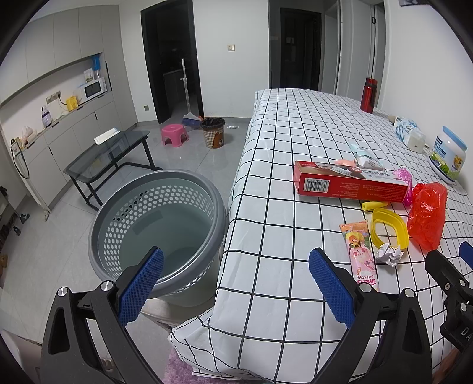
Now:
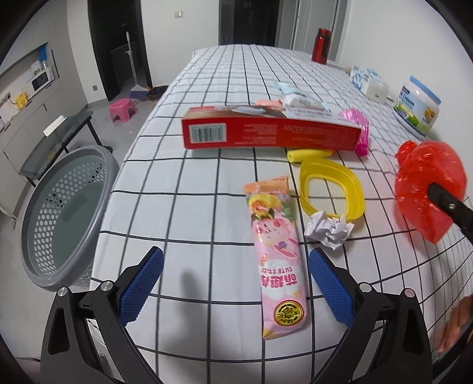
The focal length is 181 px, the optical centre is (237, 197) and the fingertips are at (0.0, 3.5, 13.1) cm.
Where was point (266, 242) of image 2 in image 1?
[359, 260]
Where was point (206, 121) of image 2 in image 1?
[317, 176]
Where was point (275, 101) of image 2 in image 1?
[351, 161]
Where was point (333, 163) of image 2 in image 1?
[390, 212]
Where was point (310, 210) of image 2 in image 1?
[378, 243]
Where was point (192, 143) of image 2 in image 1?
[304, 191]
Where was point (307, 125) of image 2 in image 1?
[377, 184]
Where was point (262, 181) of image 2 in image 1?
[352, 223]
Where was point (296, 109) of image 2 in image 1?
[367, 170]
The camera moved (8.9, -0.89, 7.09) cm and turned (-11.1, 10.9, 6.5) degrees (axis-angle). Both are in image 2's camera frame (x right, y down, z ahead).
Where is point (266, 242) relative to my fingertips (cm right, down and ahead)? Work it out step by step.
Match in image 1: (359, 260)
Lens distortion: too large to triangulate
Depth by eye ~ 12.3 cm
Right of the camera = (x - centre x) * depth / focal length = (266 - 237) * 12.3 / 181 = 2.0 cm
Down from the camera = (y - centre y) * depth / focal length = (242 - 197) * 12.3 / 181 = 3.1 cm
From the fingertips = (right, down, depth) - fingertips = (2.0, 3.1, 12.3) - (0.0, 3.5, 13.1) = (2.0, -0.4, -0.8) cm
Between the fingers? maybe
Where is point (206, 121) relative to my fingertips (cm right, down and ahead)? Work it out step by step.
Match in image 1: (317, 176)
Lens distortion: too large to triangulate
Depth by eye ~ 16.4 cm
Right of the camera ~ -2.9 cm
Down from the camera ~ -7.5 cm
From the fingertips = (right, down, depth) - fingertips = (-2.9, -7.5, 16.4) - (0.0, 3.5, 13.1) = (-2.9, -11.0, 3.3) cm
Between the fingers? no
